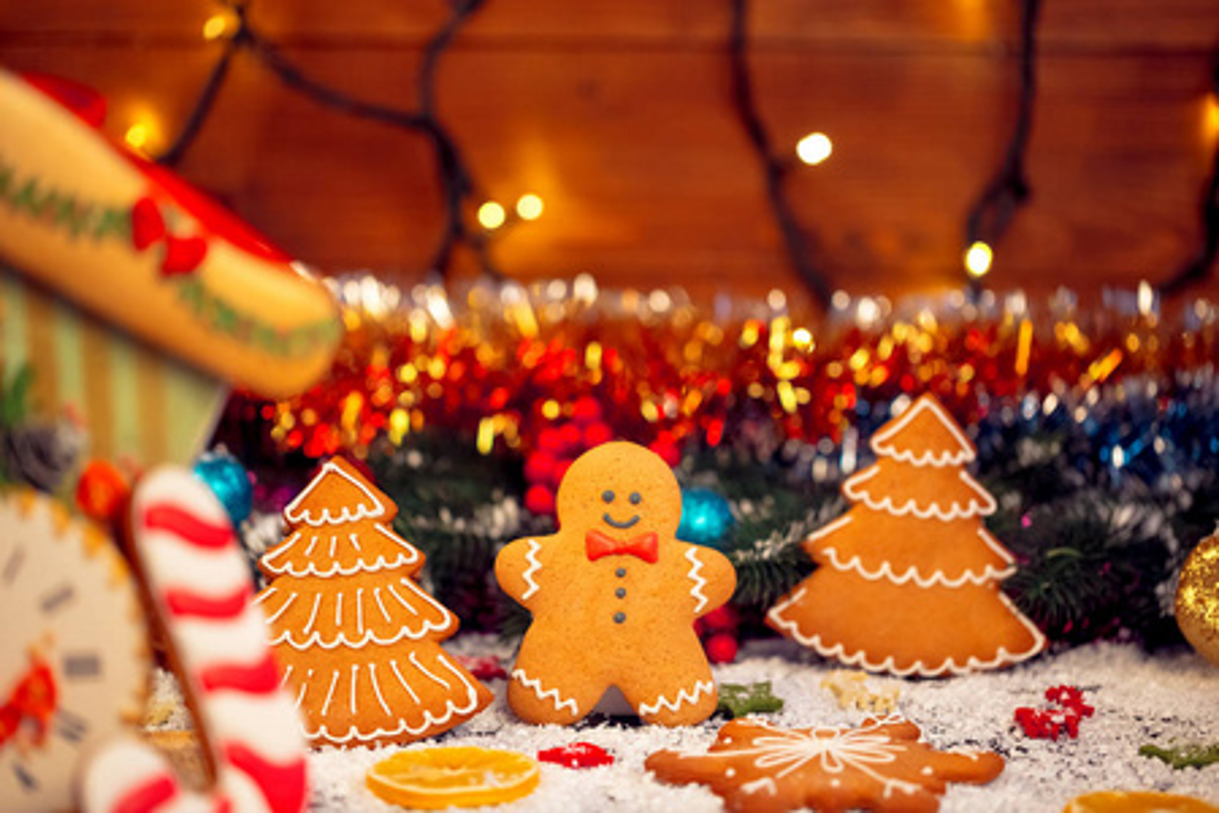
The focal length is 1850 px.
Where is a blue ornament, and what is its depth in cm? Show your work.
Position in the image: (228, 483)
Edge pixels: (207, 453), (247, 516)
Size in pixels = sqrt((247 - 207)^2 + (516 - 453)^2) = 75 px
True size: about 3.1 cm
Depth = focal length * true size / size in pixels = 1850 * 3.1 / 75 = 76.5 cm
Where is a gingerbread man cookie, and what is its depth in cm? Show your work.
Position in the image: (613, 597)
Edge pixels: (583, 716), (621, 443)
Size in pixels = sqrt((621 - 583)^2 + (716 - 443)^2) = 276 px
True size: about 10.2 cm
Depth = focal length * true size / size in pixels = 1850 * 10.2 / 276 = 68.4 cm
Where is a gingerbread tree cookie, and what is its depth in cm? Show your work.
Position in the image: (361, 621)
Edge pixels: (310, 483), (404, 741)
Size in pixels = sqrt((404 - 310)^2 + (741 - 483)^2) = 275 px
True size: about 9.9 cm
Depth = focal length * true size / size in pixels = 1850 * 9.9 / 275 = 66.6 cm
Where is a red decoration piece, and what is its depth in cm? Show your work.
Position in the image: (1055, 714)
Edge pixels: (1022, 727), (1084, 703)
Size in pixels = sqrt((1084 - 1022)^2 + (727 - 703)^2) = 66 px
True size: about 2.4 cm
Depth = focal length * true size / size in pixels = 1850 * 2.4 / 66 = 67.3 cm
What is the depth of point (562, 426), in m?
0.811
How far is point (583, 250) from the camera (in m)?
1.023
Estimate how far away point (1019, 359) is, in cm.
84.9
